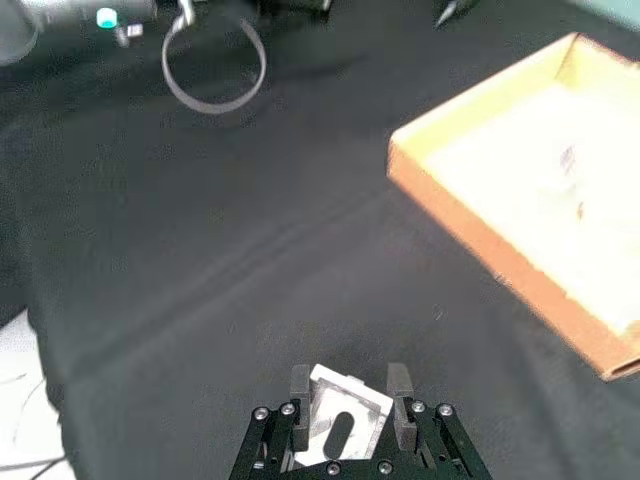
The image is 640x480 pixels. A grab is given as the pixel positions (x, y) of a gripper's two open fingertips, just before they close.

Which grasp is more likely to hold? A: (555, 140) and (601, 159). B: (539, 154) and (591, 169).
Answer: B

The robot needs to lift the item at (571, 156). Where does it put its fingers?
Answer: [[540, 155], [586, 175]]

